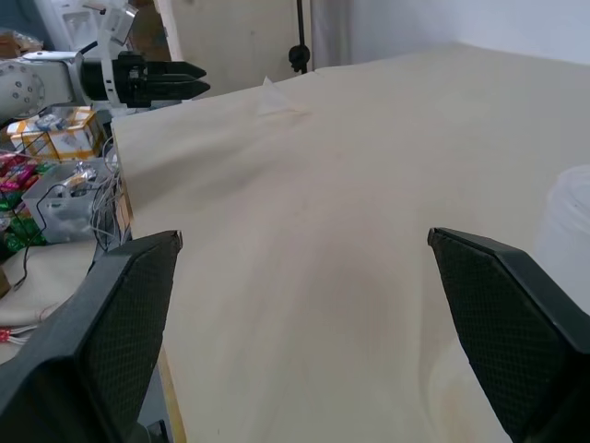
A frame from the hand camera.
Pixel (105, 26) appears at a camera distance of 15 in.
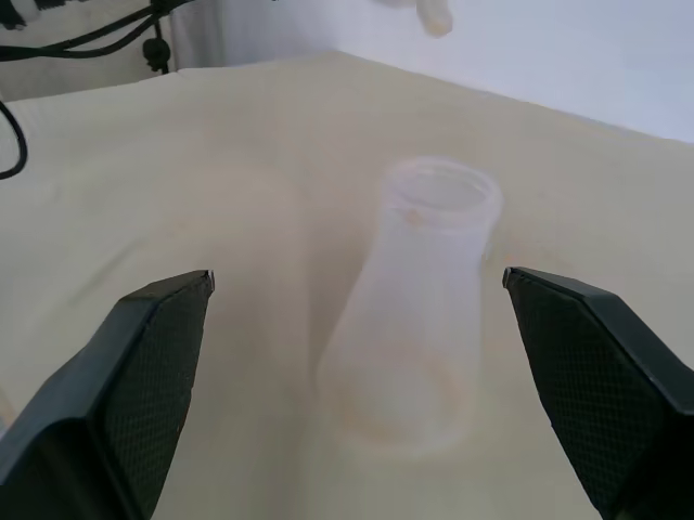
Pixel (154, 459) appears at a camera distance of 3 in.
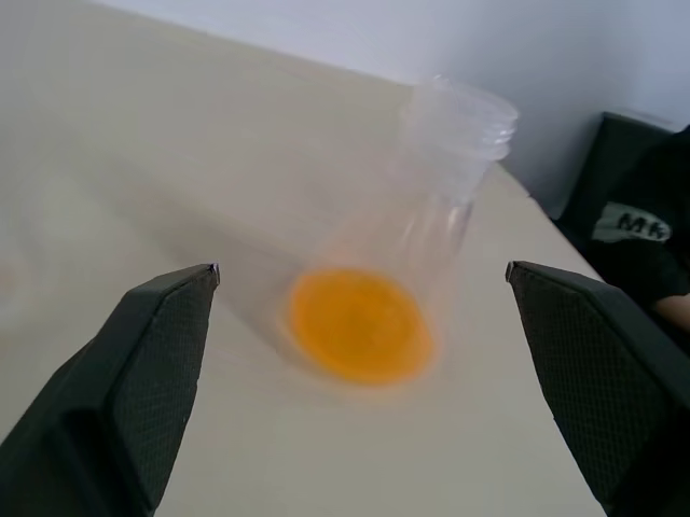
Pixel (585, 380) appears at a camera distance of 3 in.
